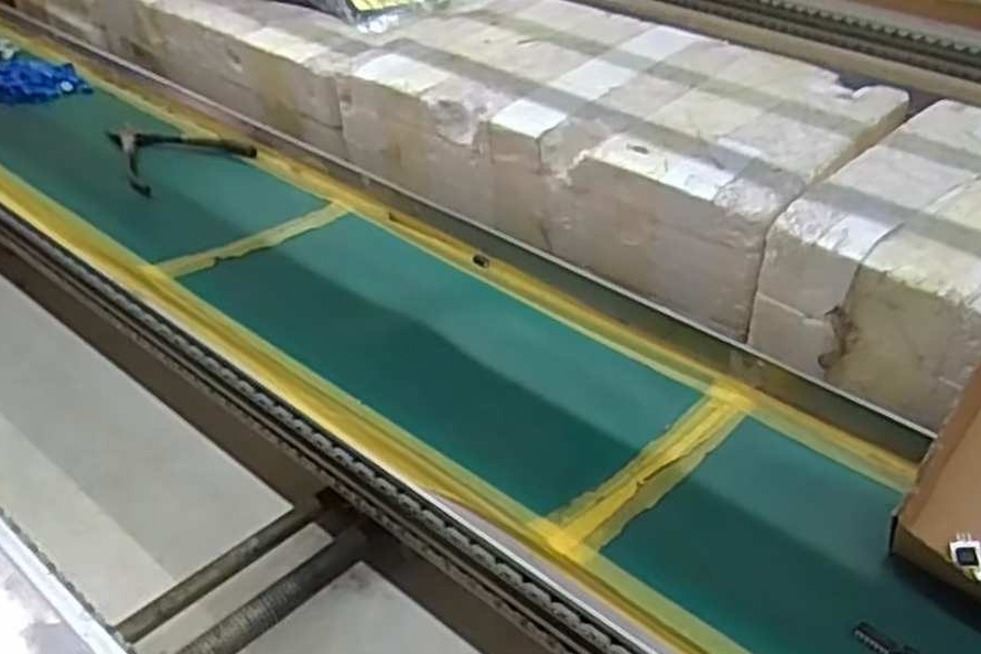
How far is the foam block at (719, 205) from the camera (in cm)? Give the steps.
Edges: (783, 57), (646, 298)
Physical size ≈ 24.5 cm
Size in the image = √((783 − 646)² + (298 − 57)²) = 277 px
Focal length ≈ 880 px
Distance from the camera = focal length × physical size ÷ size in the image = 880 × 24.5 ÷ 277 = 77.8 cm
